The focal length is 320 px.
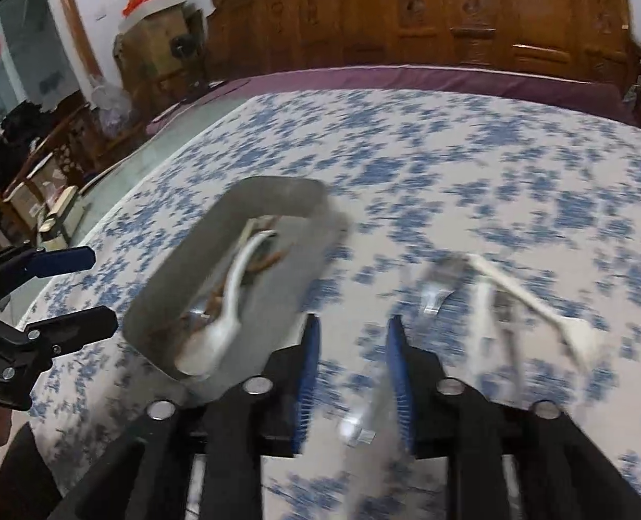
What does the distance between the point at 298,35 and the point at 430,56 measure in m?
0.65

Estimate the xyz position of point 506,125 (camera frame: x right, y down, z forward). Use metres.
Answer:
(0.265, -0.194, 0.377)

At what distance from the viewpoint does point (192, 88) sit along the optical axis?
159.8cm

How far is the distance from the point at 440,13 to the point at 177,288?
3.972 feet

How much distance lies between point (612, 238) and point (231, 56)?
1914 mm

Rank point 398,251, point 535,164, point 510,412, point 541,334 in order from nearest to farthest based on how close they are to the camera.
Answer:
point 510,412
point 541,334
point 398,251
point 535,164

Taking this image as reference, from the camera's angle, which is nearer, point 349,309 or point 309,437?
point 309,437

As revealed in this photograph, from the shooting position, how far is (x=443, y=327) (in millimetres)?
218

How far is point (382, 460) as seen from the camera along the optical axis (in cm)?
16.8

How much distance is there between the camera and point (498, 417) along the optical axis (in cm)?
6.1

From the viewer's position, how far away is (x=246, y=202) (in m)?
0.34

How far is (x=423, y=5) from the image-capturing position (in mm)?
865

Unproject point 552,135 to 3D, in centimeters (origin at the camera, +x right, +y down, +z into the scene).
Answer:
(32.1, -17.4, 33.8)

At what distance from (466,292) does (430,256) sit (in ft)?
0.16

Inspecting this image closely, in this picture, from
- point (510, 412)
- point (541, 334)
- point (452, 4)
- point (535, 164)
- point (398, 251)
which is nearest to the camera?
point (510, 412)

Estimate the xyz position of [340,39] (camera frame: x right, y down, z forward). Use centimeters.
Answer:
(6.3, -93.6, 113.5)

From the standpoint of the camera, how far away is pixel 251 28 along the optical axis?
1.34 metres

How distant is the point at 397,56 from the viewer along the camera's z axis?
1.04 m

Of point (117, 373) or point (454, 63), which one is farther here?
point (454, 63)

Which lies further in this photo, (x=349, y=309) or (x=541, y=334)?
(x=349, y=309)

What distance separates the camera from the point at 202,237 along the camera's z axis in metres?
0.31

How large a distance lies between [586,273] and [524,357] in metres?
0.10

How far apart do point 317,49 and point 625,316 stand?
1.48 metres
